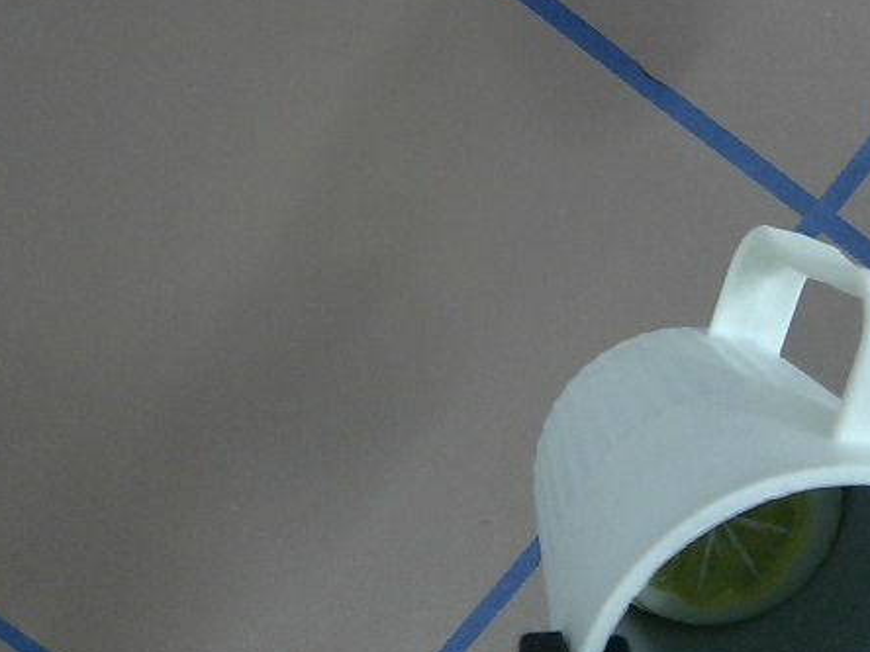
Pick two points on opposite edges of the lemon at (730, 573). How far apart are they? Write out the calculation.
Physical size ≈ 4.9 cm
Edge pixels: (659, 613), (839, 514)
Apparent size = √((839 − 659)² + (613 − 514)²) = 205 px
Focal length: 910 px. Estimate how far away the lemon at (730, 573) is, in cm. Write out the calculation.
Distance from the camera = focal length × physical size ÷ apparent size = 910 × 4.9 ÷ 205 = 21.8 cm
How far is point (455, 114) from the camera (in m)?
0.39
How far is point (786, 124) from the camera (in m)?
0.39
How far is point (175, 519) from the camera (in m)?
0.42
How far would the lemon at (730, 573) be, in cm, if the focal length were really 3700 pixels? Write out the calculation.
Distance from the camera = focal length × physical size ÷ apparent size = 3700 × 4.9 ÷ 205 = 88.4 cm
